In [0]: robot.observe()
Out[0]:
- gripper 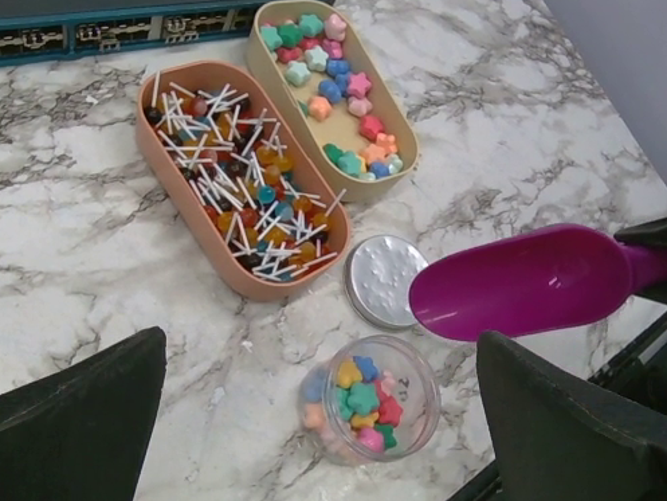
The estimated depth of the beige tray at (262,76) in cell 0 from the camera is 460 mm.
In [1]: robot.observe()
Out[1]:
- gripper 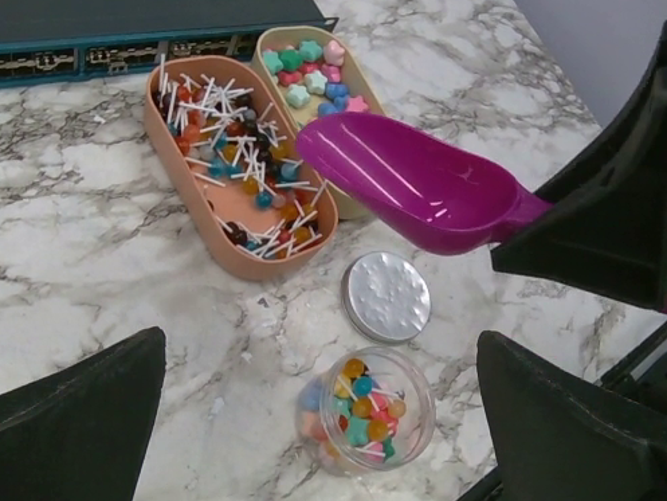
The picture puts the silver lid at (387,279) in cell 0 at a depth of 442 mm.
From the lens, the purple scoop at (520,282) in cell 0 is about 299 mm away.
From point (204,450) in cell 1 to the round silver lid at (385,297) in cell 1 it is 193 mm.
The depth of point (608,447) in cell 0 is 74 mm.
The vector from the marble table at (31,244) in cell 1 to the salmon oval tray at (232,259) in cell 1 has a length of 136 mm.
